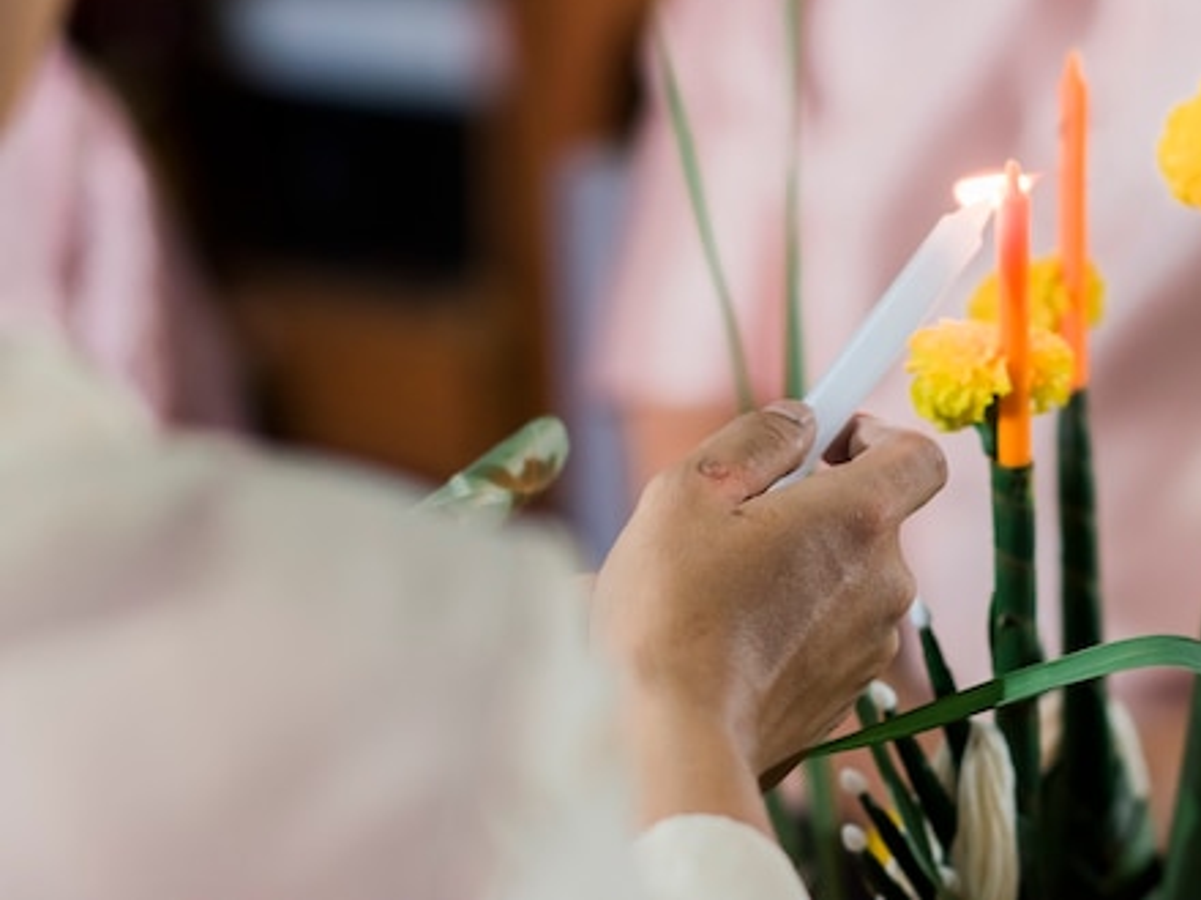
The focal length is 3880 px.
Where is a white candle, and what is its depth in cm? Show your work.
Position in the image: (896, 320)
Endpoints: (784, 481), (986, 195)
Size in the image = √((986 - 784)² + (481 - 195)²) = 350 px
Real size ≈ 8.1 cm
Depth = focal length × real size / size in the image = 3880 × 8.1 / 350 = 89.8 cm
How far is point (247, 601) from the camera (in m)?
0.781
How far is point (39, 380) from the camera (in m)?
0.929
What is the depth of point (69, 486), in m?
0.790
